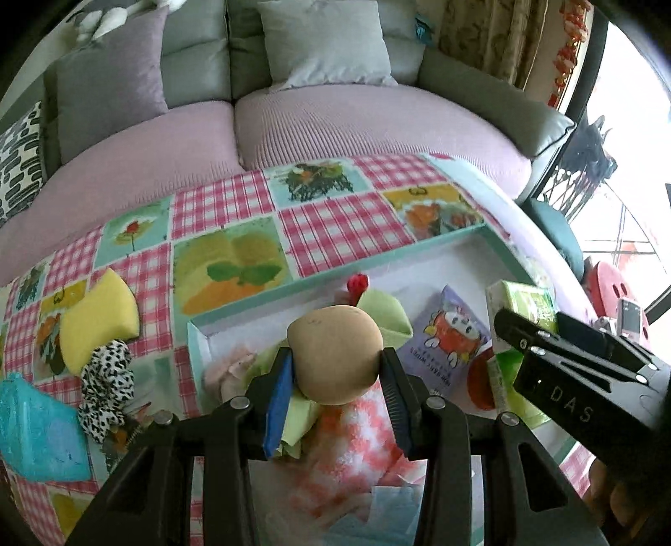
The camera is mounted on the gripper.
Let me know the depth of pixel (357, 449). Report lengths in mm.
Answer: 110 millimetres
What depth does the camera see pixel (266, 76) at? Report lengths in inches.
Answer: 22.8 inches
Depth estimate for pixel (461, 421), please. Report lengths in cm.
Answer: 6.4 centimetres
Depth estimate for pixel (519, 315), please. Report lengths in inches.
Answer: 4.8 inches
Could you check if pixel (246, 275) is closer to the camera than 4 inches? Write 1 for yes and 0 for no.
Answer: 0
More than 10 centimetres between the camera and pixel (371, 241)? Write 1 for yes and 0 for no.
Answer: 1
